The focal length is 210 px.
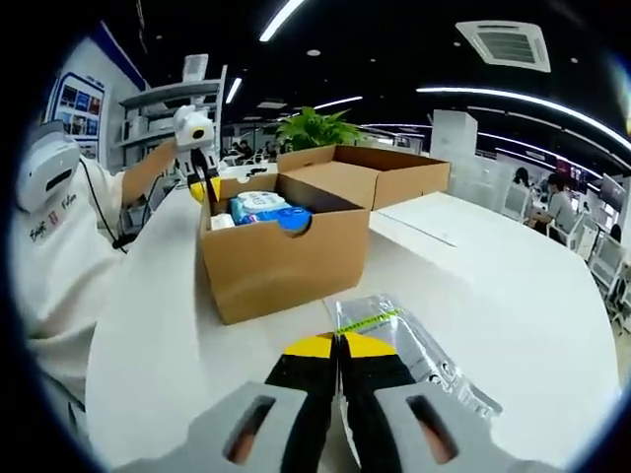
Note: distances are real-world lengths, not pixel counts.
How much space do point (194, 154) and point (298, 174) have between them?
0.218 meters

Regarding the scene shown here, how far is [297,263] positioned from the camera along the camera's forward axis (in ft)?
0.579

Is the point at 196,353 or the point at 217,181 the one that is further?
the point at 217,181

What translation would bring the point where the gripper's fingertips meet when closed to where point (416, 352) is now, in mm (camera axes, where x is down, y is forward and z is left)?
(36, 14, -58)

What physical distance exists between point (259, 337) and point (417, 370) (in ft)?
0.436

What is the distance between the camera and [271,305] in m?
0.181

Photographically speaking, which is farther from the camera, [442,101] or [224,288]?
[442,101]

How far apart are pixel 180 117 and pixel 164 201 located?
0.478 meters

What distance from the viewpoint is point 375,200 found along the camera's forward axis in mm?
192

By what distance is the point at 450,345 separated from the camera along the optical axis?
153 millimetres

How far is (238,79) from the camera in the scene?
3083mm

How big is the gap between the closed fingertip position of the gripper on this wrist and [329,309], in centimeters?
7.4

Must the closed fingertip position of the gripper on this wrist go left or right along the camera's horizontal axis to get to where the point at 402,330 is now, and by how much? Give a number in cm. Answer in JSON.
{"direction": "right", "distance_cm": 5.1}

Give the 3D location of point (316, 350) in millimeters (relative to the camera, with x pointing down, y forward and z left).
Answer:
(51, 88, 7)

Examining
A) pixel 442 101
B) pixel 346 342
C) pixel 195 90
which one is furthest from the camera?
pixel 442 101

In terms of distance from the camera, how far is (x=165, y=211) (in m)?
0.470

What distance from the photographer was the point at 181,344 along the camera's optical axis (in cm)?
13.4

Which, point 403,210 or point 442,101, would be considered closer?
point 403,210

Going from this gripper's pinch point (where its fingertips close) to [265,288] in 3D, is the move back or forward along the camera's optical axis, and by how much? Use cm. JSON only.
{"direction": "forward", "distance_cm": 4.1}

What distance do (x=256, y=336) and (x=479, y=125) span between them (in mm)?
6361

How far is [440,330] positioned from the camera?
171 mm

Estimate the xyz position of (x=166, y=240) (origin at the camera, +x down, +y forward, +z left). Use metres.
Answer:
(0.001, 0.307, 0.318)

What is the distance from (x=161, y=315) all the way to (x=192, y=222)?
30.1 centimetres

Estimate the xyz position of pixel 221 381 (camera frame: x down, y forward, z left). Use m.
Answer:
(0.106, 0.113, 0.083)

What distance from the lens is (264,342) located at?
0.156 meters

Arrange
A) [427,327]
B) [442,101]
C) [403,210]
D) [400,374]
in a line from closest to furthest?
[400,374] → [427,327] → [403,210] → [442,101]

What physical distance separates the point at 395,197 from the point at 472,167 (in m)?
0.982
